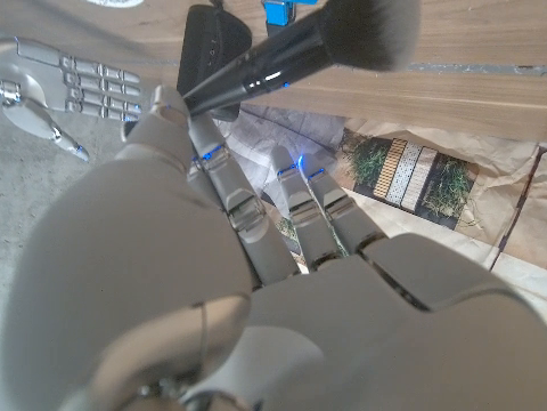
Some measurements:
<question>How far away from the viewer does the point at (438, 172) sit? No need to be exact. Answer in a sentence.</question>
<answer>It's roughly 496 millimeters from the lens.</answer>
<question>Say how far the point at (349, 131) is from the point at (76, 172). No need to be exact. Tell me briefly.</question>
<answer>Around 910 millimeters.</answer>
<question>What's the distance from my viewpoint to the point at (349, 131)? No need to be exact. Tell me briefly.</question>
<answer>Estimated at 603 millimeters.</answer>
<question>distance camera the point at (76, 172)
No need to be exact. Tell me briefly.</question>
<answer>Roughly 904 millimeters from the viewpoint.</answer>
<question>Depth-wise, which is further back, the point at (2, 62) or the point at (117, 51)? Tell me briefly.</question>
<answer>Farther: the point at (117, 51)</answer>
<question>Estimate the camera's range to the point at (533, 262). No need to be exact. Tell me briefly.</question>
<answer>Looks like 411 millimeters.</answer>
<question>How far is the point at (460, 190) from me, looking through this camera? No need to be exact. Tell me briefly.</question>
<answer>Estimated at 473 millimeters.</answer>
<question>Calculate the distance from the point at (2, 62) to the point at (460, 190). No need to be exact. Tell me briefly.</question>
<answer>Around 756 millimeters.</answer>
